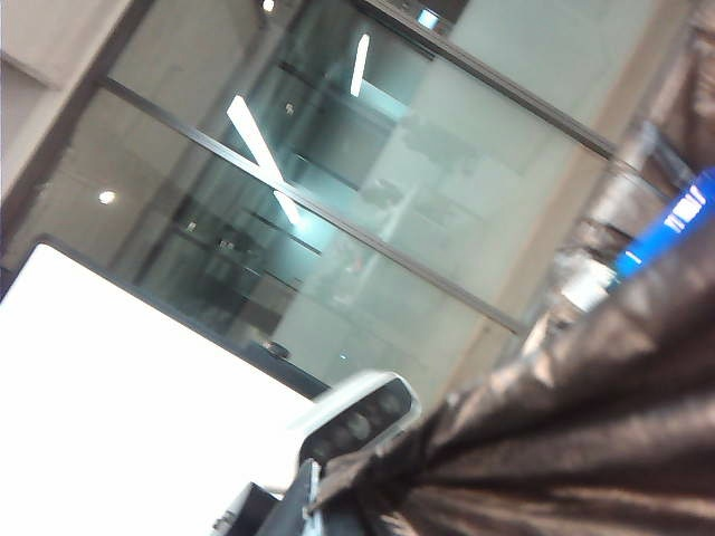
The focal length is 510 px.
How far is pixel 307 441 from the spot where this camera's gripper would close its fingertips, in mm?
116

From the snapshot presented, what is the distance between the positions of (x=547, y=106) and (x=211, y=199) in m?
1.978

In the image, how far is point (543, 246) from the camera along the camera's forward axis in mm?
2660

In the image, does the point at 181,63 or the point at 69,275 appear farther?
the point at 181,63

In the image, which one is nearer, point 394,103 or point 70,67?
point 70,67

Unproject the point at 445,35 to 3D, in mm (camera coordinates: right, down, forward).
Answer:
(428, -1220, 2691)

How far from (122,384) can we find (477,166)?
215.5 centimetres

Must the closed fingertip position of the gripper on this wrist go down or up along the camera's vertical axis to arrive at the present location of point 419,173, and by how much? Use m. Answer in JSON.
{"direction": "up", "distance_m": 0.521}

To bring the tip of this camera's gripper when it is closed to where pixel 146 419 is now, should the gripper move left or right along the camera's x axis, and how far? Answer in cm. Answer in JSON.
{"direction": "left", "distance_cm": 36.8}

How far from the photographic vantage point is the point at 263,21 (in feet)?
9.737

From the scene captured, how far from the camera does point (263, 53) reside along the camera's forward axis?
9.771 feet

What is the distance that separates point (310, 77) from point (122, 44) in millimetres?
990

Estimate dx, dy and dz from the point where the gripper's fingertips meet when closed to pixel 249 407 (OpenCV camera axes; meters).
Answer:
(-0.194, 0.213, 0.809)

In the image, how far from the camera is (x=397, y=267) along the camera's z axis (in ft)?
8.635

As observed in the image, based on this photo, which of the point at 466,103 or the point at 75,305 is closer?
the point at 75,305

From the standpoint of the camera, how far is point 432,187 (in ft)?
8.674

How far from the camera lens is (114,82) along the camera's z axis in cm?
255.8

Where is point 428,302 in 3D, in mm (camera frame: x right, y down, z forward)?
(334, 185, 2632)

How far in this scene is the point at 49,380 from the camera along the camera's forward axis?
876 millimetres

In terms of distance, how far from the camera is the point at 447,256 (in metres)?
2.637

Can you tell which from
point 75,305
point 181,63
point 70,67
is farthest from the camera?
point 181,63

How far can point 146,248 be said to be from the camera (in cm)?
308.4

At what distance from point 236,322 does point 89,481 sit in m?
2.223

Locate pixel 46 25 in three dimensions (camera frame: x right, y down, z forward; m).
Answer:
(-1.307, -0.994, 2.088)

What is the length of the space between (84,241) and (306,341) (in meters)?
1.423

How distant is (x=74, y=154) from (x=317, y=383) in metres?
2.294

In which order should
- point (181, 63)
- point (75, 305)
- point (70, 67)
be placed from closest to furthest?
point (75, 305) < point (70, 67) < point (181, 63)
